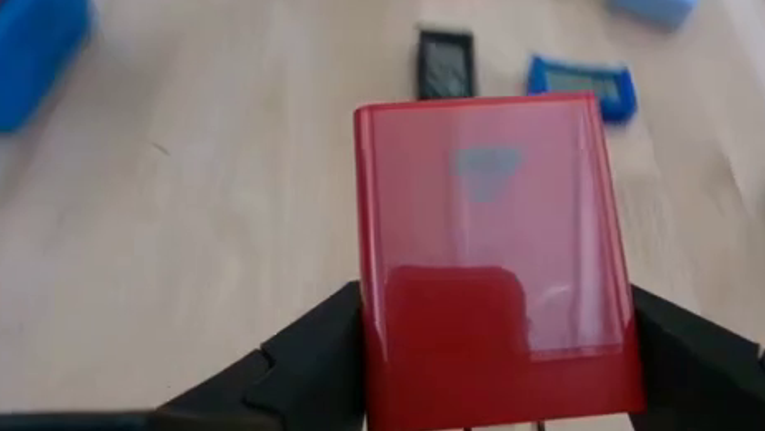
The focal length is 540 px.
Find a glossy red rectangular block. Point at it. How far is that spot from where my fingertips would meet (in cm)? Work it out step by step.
Where the fingertips would meet: pixel (491, 300), depth ≈ 10.9 cm
Glossy red rectangular block: pixel (494, 251), depth ≈ 8.7 cm
Ahead = object depth - fingertip depth = 8.7 - 10.9 = -2.2 cm
Right of the fingertips ≈ -0.2 cm
Down from the fingertips ≈ -1.2 cm
Total distance = sqrt(ahead^2 + right^2 + down^2) = sqrt((-2.2)^2 + (-0.2)^2 + (-1.2)^2) = 2.5 cm
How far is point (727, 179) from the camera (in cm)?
30.8
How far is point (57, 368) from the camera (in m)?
0.205
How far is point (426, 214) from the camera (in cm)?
8.8
